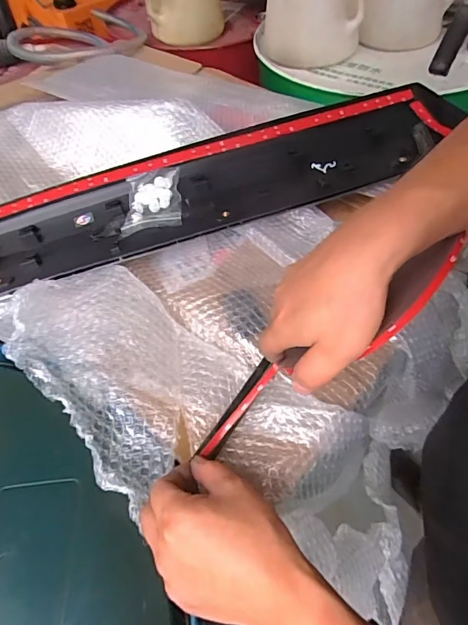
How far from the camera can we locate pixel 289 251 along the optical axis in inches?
19.92

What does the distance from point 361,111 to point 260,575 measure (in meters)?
0.593

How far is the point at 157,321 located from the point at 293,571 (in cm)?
26.2

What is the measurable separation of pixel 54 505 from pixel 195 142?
1.541ft

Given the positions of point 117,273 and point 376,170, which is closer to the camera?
point 117,273

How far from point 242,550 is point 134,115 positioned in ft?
1.869

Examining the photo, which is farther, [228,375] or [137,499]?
[228,375]

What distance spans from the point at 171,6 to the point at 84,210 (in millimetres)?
733

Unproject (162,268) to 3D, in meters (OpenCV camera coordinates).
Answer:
(-0.092, -0.059, 0.522)

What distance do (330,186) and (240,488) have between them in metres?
0.393

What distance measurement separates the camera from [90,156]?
61.1 cm

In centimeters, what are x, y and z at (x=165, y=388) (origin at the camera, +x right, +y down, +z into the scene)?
(-6.7, 7.0, 41.8)

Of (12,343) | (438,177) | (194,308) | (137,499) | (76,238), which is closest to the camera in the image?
(438,177)

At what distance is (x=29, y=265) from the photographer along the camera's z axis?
50.4 centimetres

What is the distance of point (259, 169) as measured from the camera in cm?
57.2

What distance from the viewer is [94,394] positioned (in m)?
0.397

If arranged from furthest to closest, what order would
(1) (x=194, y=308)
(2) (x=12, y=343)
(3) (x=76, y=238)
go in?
(3) (x=76, y=238), (1) (x=194, y=308), (2) (x=12, y=343)

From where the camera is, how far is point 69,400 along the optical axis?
0.379 m

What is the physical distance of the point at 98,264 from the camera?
502 mm

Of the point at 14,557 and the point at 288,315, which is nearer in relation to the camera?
the point at 288,315

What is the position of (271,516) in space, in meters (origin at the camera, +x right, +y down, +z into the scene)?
(0.025, 0.133, 0.297)

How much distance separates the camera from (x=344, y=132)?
0.582 metres

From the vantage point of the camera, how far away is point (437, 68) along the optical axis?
583 mm
